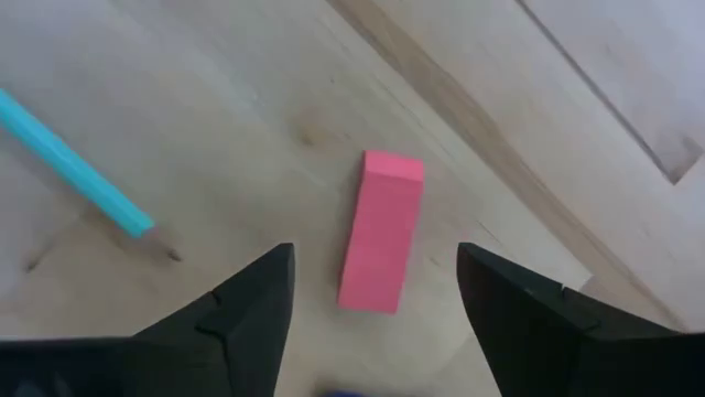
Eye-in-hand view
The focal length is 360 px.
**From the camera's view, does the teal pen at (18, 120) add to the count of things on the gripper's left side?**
Yes.

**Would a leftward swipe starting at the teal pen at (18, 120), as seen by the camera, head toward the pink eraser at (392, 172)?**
No.

